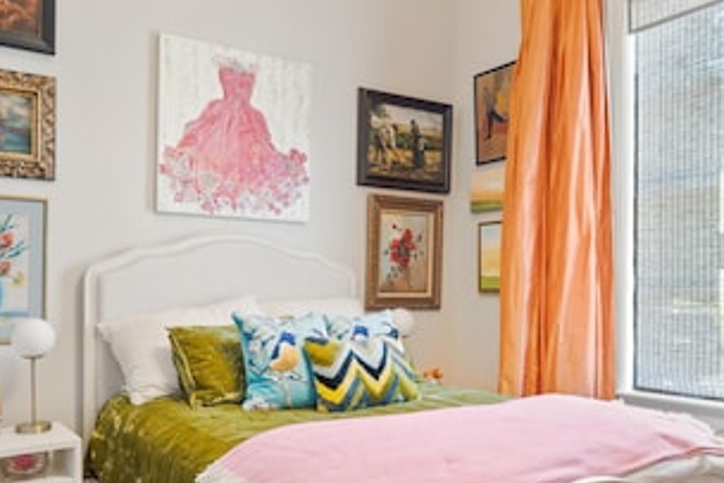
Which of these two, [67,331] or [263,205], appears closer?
[67,331]

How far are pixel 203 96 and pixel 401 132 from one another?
122cm

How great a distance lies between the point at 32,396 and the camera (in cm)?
238

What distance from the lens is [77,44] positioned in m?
2.71

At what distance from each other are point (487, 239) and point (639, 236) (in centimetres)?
81

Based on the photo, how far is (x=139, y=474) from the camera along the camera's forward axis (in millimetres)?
1949

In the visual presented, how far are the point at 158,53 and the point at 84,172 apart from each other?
66 cm

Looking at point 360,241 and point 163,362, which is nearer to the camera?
point 163,362

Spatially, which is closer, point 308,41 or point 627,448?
point 627,448

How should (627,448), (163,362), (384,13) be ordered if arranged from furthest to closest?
(384,13) → (163,362) → (627,448)

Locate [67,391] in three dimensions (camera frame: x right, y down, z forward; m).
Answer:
(-1.28, 0.65, 2.55)

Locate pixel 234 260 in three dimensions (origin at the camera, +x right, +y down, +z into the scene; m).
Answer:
(-0.64, 0.10, 3.04)

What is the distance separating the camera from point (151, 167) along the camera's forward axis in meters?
2.88

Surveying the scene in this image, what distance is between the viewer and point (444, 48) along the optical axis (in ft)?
13.3

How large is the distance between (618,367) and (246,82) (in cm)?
229

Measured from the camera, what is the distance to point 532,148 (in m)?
3.33

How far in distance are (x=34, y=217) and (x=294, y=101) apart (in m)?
1.43

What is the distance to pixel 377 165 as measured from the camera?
3650 mm

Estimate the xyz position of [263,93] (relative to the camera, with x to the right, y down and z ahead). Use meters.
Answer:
(-0.52, -0.73, 3.22)

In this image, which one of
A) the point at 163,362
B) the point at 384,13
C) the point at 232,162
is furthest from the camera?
the point at 384,13

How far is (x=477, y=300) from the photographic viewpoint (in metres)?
3.80

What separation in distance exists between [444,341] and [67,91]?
2.52 metres

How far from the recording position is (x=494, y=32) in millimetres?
3862
